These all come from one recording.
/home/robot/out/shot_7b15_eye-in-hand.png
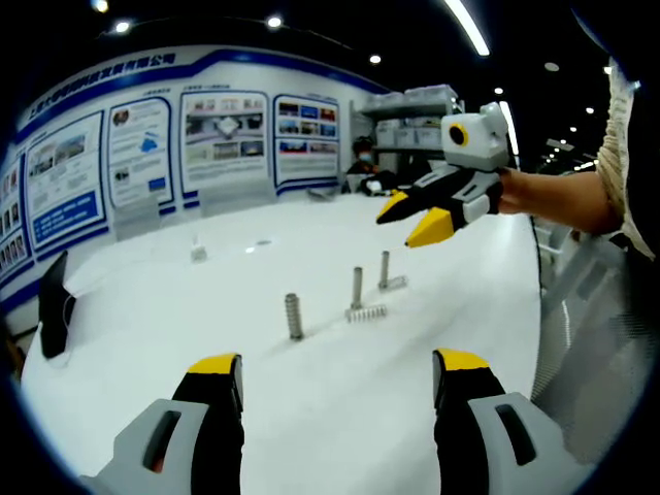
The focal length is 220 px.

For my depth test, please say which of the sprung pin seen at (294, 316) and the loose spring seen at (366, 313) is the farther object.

loose spring

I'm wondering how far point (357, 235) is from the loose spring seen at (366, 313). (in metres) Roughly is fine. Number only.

0.34

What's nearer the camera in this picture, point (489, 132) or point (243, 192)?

point (489, 132)

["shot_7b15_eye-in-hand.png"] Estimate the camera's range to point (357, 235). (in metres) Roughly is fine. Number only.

0.59

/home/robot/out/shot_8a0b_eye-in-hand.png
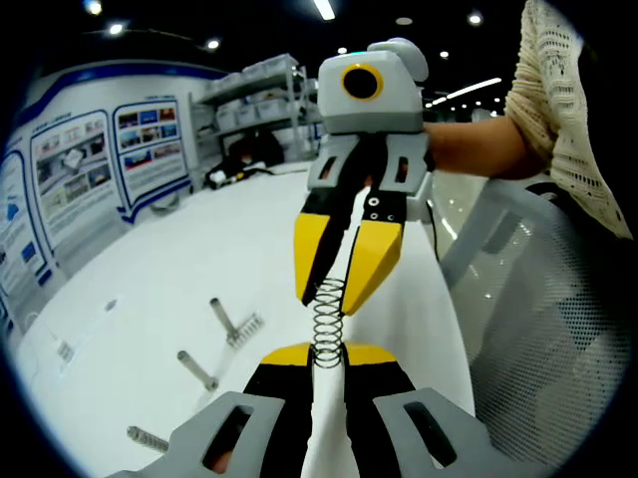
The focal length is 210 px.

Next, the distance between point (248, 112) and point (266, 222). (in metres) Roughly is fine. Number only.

2.35

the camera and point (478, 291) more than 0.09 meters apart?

yes

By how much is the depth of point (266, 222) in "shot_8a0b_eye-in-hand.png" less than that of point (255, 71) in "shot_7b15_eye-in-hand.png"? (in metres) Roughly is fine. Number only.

1.10

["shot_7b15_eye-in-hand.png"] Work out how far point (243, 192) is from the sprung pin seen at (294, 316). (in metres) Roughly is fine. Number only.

1.01

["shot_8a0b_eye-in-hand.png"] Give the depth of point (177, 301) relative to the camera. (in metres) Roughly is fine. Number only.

0.28

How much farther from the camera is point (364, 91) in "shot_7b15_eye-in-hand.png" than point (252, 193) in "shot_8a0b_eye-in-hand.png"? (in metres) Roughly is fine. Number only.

1.82

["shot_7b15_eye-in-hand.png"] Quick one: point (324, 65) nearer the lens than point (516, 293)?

no

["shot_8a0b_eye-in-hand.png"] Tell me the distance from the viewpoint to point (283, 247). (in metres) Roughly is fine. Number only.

0.40

